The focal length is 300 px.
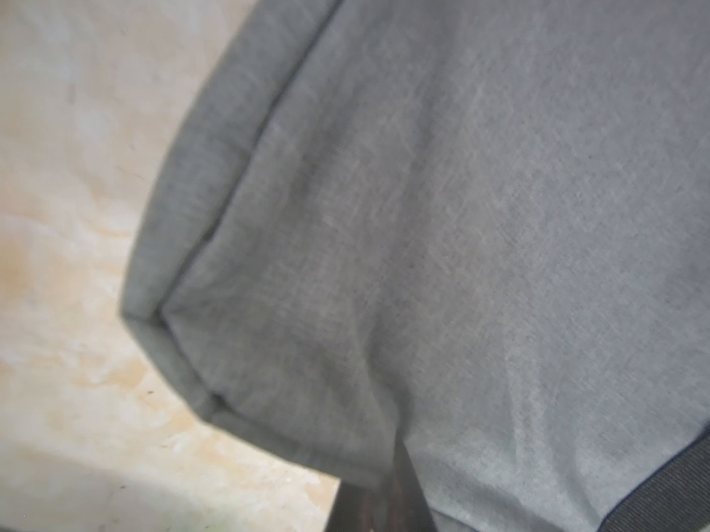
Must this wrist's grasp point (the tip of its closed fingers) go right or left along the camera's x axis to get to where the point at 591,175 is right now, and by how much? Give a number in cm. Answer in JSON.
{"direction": "right", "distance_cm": 7.0}

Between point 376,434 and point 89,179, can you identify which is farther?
point 89,179

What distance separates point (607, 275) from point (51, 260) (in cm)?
23.6

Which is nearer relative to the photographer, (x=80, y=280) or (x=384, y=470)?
(x=384, y=470)

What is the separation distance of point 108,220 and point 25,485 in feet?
0.469

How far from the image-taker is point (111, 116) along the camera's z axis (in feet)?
0.468

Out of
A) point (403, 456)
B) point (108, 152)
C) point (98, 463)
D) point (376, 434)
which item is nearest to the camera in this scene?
point (403, 456)

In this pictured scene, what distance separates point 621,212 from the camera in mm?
94

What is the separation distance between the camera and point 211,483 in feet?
0.574

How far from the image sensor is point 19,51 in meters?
0.135

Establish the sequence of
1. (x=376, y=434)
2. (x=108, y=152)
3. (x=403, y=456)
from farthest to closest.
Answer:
1. (x=108, y=152)
2. (x=376, y=434)
3. (x=403, y=456)

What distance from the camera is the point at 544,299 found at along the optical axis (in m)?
0.097

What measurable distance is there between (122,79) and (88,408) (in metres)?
0.155

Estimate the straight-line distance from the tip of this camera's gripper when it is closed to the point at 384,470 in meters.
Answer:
0.021

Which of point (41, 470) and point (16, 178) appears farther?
point (41, 470)

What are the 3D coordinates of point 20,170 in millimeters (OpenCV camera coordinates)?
(-150, -40, 141)

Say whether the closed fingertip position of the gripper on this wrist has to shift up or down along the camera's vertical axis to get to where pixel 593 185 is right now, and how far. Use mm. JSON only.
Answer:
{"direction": "up", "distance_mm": 77}

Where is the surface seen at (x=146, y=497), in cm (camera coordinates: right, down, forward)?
(-12.0, 12.5, 17.2)

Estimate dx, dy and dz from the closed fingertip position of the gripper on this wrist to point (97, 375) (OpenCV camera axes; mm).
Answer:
(-138, 0, 65)

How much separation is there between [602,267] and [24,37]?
243mm

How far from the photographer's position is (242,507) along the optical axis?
180 millimetres

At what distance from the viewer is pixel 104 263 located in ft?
0.496

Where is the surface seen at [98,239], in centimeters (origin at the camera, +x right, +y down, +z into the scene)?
(-12.3, -1.2, 14.9)

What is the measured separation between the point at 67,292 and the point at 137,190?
0.059 meters

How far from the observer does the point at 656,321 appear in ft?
0.336

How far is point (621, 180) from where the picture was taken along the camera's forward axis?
9.2 centimetres

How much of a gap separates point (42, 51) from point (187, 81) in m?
0.057
